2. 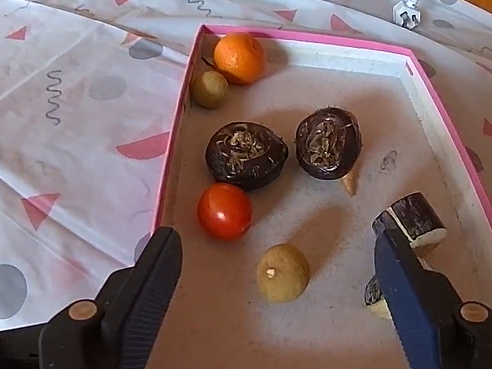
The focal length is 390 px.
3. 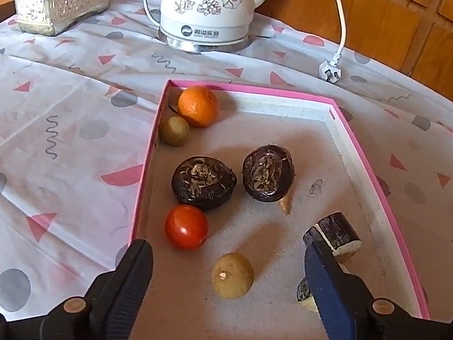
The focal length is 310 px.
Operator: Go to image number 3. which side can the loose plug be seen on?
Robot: Right.
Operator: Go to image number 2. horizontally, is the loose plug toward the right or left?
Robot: Right.
